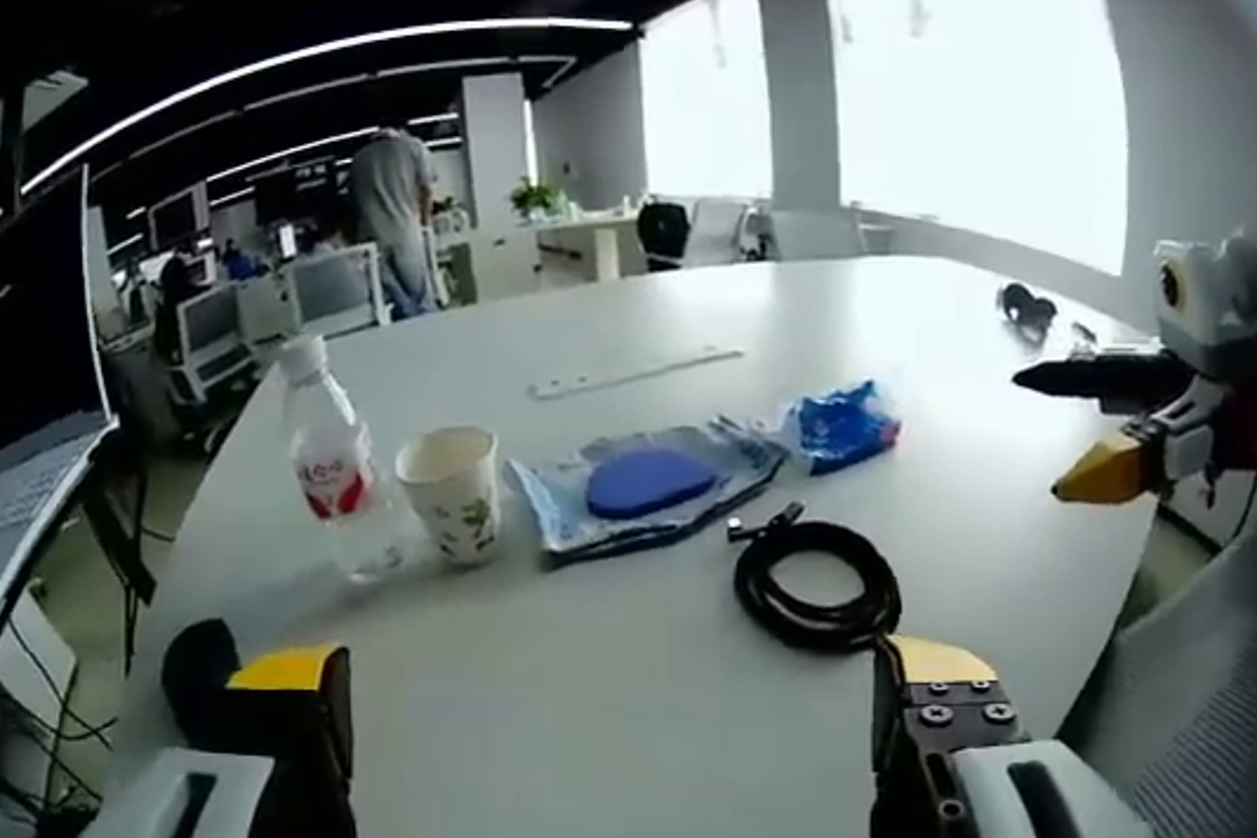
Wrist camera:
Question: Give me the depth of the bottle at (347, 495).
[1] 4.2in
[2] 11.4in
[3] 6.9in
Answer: [2] 11.4in

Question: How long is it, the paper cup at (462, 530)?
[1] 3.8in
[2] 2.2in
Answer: [1] 3.8in

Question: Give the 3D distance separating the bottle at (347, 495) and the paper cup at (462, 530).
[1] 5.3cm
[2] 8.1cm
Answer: [2] 8.1cm

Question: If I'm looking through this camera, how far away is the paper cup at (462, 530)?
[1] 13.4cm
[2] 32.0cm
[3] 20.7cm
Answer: [2] 32.0cm

